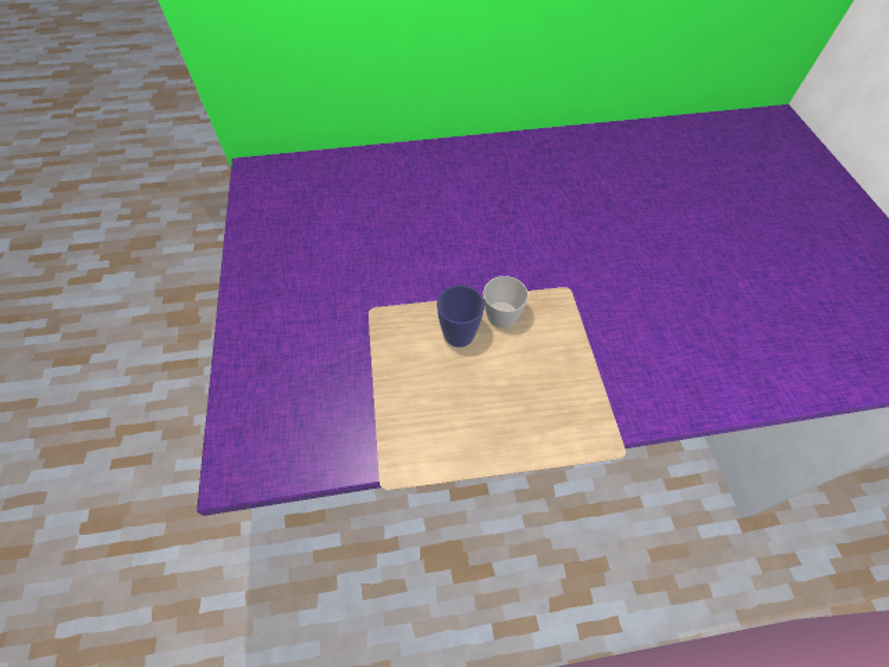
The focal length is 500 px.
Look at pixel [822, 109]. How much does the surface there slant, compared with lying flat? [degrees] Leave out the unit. 90
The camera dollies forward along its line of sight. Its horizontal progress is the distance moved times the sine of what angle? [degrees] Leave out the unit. 32
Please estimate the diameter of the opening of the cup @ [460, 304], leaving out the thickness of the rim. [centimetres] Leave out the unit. 7
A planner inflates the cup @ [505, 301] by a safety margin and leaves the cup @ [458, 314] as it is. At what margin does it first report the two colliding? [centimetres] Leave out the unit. 1
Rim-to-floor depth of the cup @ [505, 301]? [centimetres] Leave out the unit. 6
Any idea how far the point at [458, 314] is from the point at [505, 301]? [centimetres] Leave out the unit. 9
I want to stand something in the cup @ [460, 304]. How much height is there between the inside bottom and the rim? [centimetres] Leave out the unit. 8
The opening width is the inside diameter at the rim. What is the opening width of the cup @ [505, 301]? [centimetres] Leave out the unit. 7
